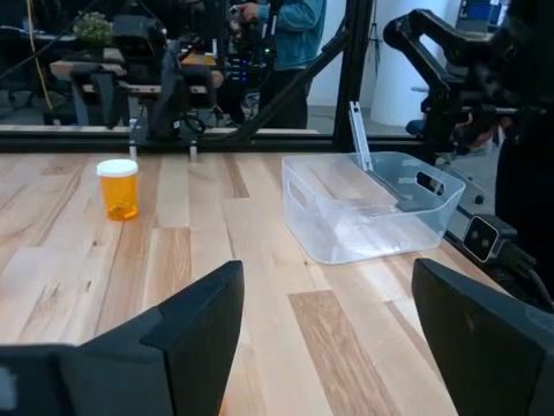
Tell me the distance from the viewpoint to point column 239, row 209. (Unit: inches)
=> 20.8
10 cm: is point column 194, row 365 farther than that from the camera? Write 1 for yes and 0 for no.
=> 0
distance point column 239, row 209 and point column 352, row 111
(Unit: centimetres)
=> 36.5
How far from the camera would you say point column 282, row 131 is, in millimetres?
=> 844
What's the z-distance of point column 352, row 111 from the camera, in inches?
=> 29.7
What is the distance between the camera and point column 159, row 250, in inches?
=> 16.7
